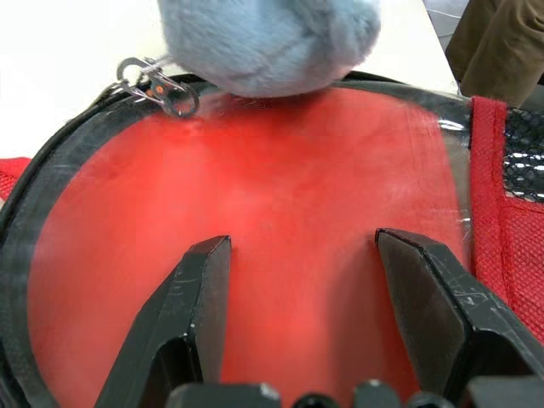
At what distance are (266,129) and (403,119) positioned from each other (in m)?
0.06

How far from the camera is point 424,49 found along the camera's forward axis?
0.17m

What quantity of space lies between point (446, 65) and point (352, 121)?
70 mm

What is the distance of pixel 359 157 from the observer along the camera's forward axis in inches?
5.07

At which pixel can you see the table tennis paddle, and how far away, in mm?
[255,229], 116 mm

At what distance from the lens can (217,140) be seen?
0.446ft

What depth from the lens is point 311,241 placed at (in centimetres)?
11.3

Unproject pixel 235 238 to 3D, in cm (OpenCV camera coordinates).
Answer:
(-1.2, 1.1, 11.4)

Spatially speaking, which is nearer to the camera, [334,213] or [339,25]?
[339,25]

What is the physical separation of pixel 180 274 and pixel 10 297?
0.07 m

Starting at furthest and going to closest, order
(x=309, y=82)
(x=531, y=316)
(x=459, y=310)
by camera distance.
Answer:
(x=309, y=82) → (x=531, y=316) → (x=459, y=310)

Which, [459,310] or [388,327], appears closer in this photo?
[459,310]

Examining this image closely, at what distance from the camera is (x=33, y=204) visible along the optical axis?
11.9 centimetres

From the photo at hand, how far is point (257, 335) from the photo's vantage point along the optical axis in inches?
3.80

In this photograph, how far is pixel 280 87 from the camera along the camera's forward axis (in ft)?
0.38

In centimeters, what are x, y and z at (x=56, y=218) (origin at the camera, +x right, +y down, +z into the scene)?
(-7.7, 0.5, 11.8)

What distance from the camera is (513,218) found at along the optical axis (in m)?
0.10
